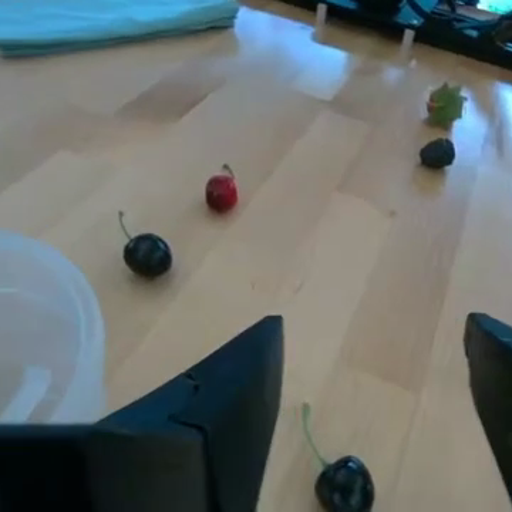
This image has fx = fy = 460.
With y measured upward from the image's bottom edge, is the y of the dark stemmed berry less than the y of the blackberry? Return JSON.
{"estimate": "yes"}
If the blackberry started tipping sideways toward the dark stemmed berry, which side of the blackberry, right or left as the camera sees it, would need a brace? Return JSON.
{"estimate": "left"}
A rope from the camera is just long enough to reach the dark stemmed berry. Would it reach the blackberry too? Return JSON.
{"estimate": "no"}
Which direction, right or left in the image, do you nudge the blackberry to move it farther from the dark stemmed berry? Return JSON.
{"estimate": "right"}
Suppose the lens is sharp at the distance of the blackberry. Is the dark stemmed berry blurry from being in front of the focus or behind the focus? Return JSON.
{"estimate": "in front of the focus"}
